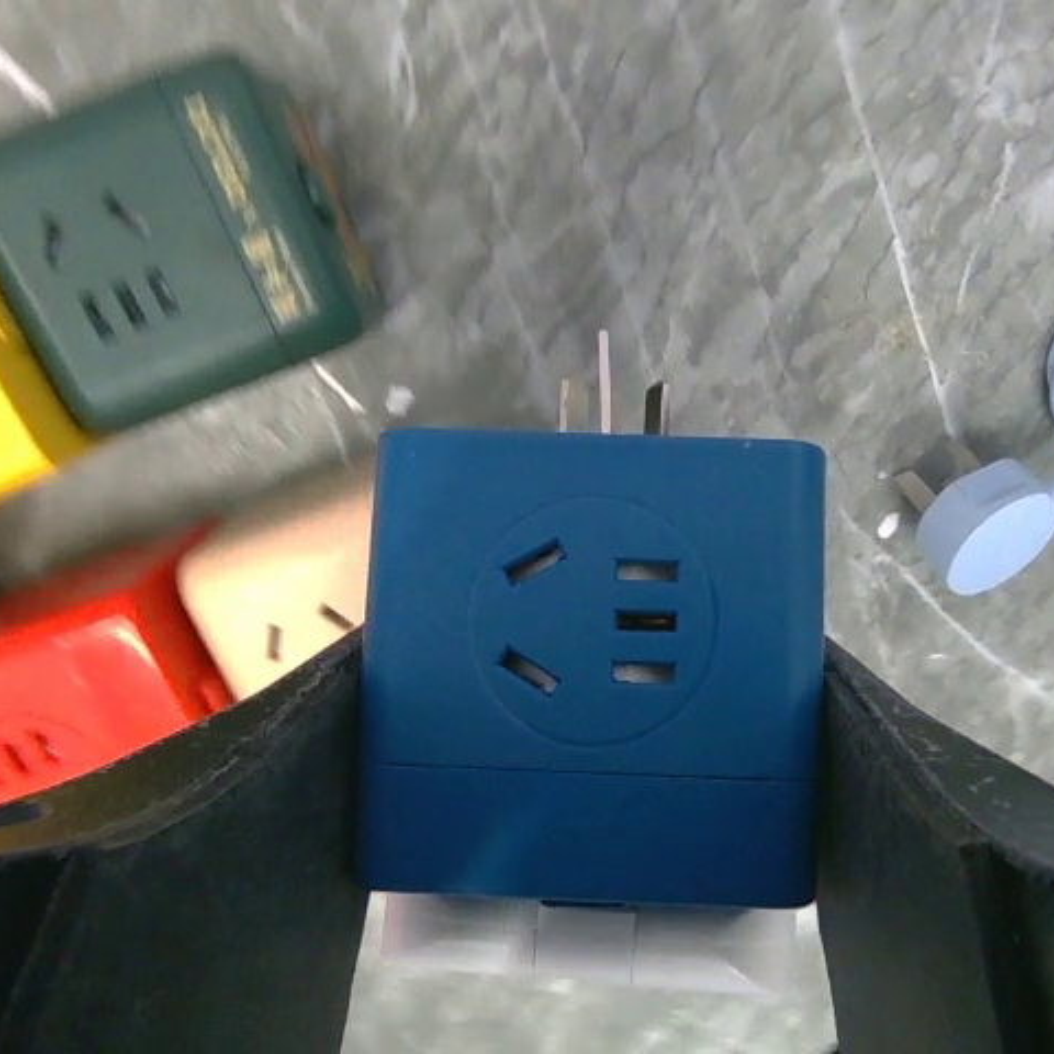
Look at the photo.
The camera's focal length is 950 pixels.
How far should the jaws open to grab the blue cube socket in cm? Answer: 5.7 centimeters
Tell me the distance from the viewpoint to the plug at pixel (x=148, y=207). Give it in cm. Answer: 16.8 centimeters
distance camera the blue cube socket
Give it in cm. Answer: 12.0 centimeters
